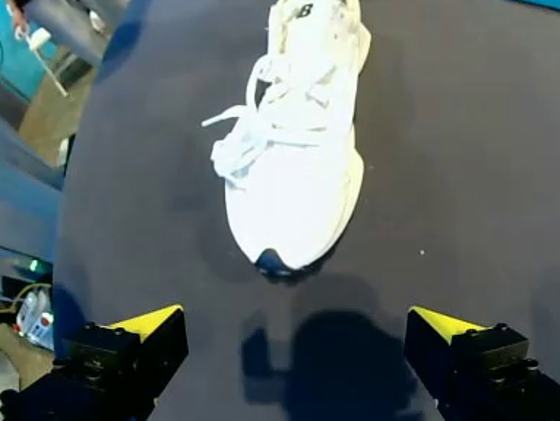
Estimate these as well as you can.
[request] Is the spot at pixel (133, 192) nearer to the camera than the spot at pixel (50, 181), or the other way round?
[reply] The spot at pixel (133, 192).
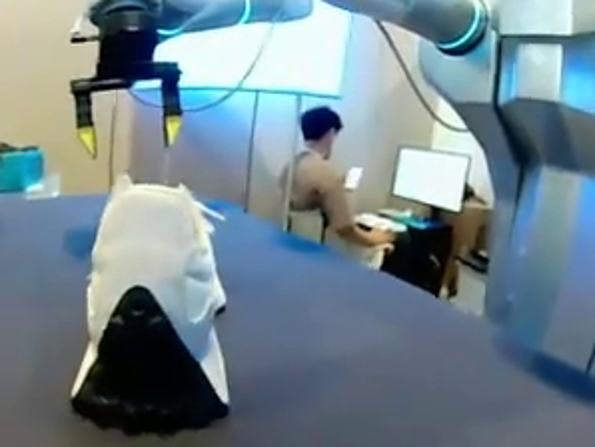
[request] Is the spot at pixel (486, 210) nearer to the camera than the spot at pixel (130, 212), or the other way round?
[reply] The spot at pixel (130, 212).
